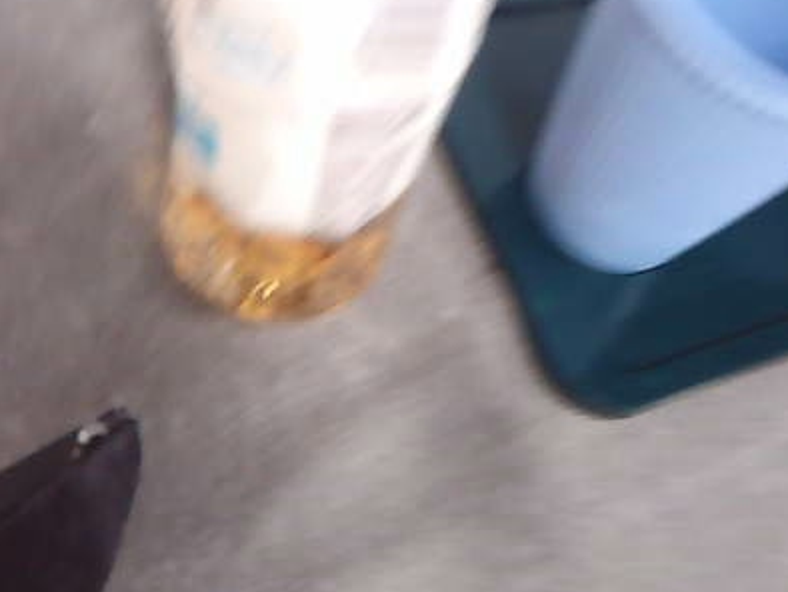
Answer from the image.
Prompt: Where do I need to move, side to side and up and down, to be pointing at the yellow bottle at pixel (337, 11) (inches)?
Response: I'd say 1.0 inches to the left and 2.0 inches up.

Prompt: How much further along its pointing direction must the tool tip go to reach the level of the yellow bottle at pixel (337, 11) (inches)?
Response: Something like 1.8 inches.

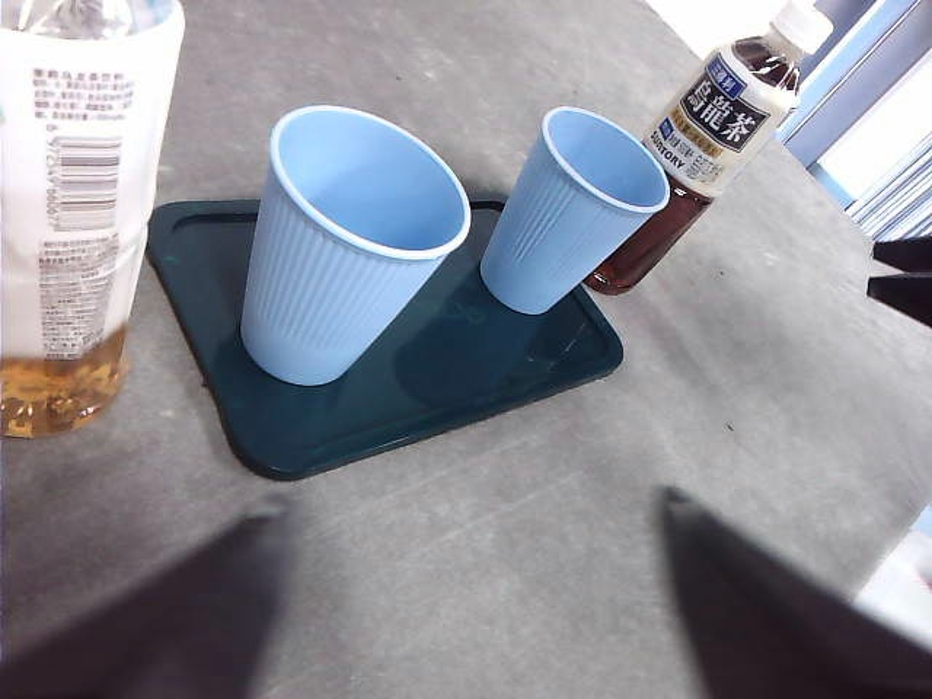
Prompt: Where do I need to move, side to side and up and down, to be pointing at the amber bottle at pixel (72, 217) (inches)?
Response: I'd say 4.6 inches to the left and 1.6 inches up.

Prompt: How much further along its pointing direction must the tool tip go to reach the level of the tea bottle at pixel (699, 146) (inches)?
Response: Something like 13.1 inches.

